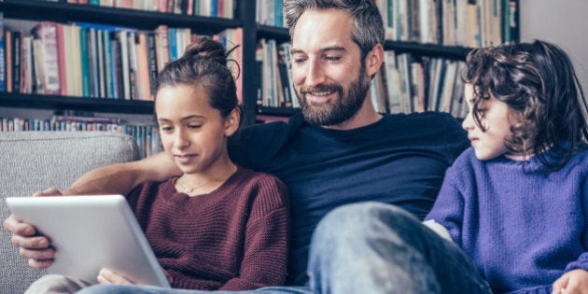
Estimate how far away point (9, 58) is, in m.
2.408
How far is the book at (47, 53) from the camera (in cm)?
246.7
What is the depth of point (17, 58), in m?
2.422
